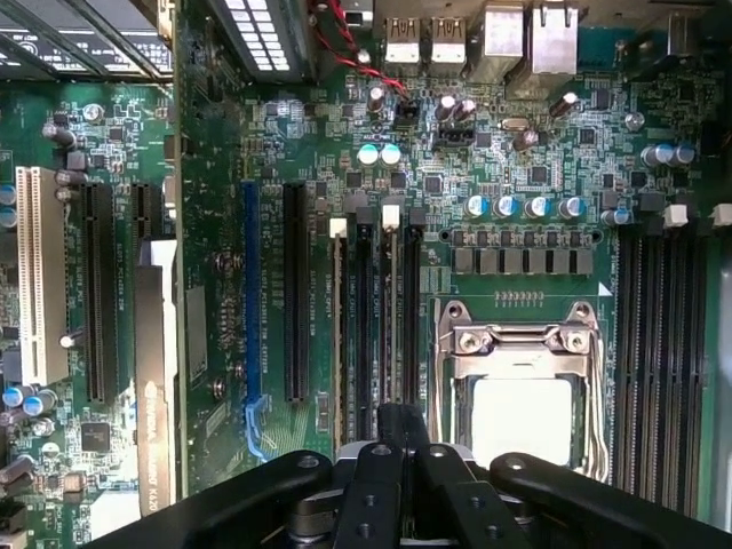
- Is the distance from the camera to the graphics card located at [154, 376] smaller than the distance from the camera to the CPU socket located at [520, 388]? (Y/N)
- Y
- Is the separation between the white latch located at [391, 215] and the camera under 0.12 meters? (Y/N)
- N
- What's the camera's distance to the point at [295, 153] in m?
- The depth is 0.188 meters.
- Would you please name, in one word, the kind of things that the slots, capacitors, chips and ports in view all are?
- Components
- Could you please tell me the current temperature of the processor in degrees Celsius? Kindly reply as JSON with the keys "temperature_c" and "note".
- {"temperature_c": null, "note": "The temperature can't be told from a photo."}
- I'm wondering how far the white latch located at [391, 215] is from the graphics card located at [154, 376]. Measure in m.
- Estimated: 0.098 meters.
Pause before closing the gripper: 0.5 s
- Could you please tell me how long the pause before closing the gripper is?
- 0.5 s
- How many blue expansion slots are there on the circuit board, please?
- There is one blue expansion slot.
